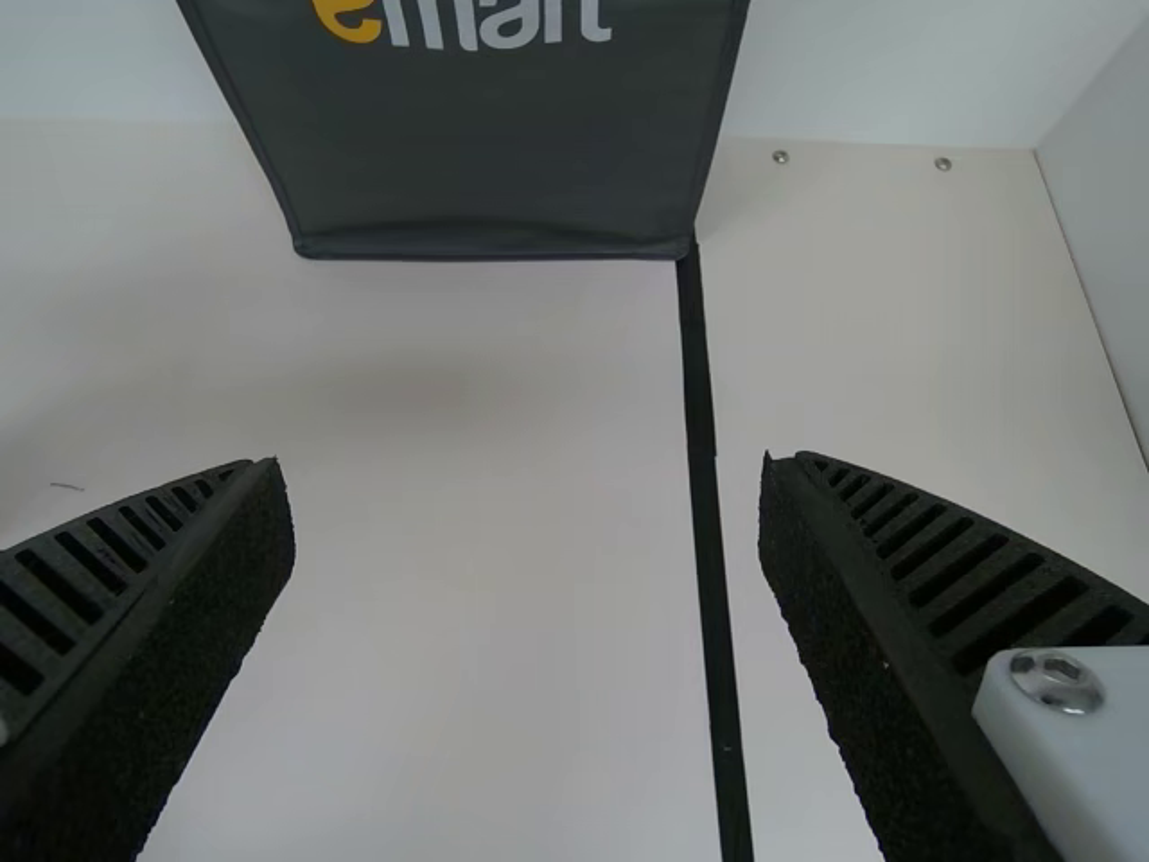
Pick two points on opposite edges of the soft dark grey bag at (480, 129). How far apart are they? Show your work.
True size ≈ 28.8 cm
Edges: (245, 129), (717, 129)
Apparent size = 717 - 245 = 472 px
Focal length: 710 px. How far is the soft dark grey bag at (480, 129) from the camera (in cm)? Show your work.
Depth = focal length * true size / apparent size = 710 * 28.8 / 472 = 43.3 cm
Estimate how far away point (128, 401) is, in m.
0.47
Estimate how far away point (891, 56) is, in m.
0.53
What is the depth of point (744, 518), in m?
0.46
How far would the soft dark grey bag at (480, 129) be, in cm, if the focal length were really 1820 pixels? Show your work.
Depth = focal length * true size / apparent size = 1820 * 28.8 / 472 = 111.1 cm
